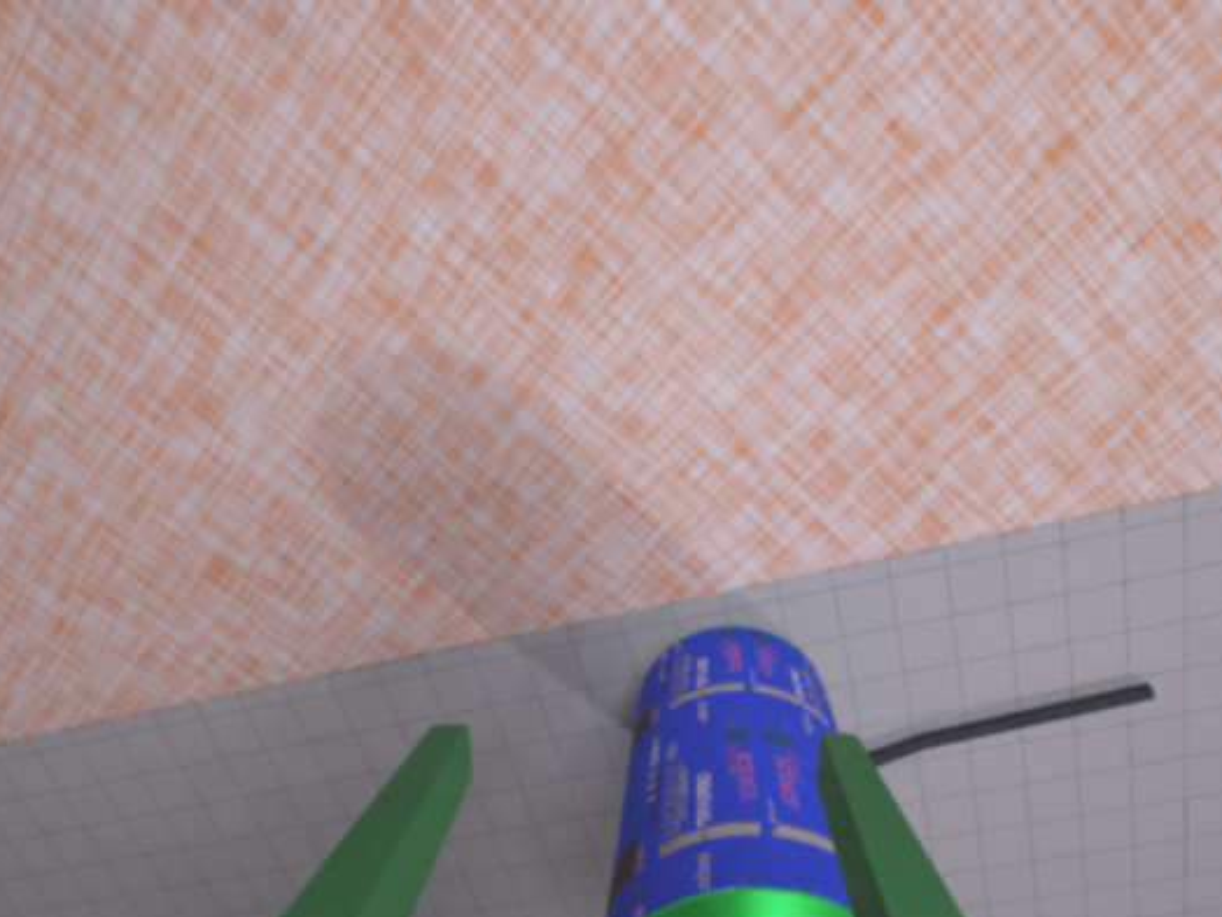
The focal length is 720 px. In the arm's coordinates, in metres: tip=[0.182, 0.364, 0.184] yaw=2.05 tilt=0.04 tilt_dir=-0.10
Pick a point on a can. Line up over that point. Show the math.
Can: pixel (735, 897)
Where the gripper would land: (676, 473)
Gap right in the image ≈ 0.015 m
Gap up in the image ≈ -0.052 m
Image right, in the arm's axes = (cos(yaw), sin(yaw)) = (cos(2.05), sin(2.05)) = (-0.461, 0.887)
Image up, in the arm's axes = (-sin(yaw), cos(yaw)) = (-0.887, -0.461)
Move = gap right × image right + gap up × image up = 0.015 × (-0.461, 0.887) + (-0.052) × (-0.887, -0.461) = (0.039, 0.037) m
Goal = tip + move = (0.182, 0.364) + (0.039, 0.037) = (0.221, 0.401) m
Distance to move = √(0.039² + 0.037²) = 0.054 m
Already lined up (within 0.02 m)? 0.054 ≥ 0.02, so no
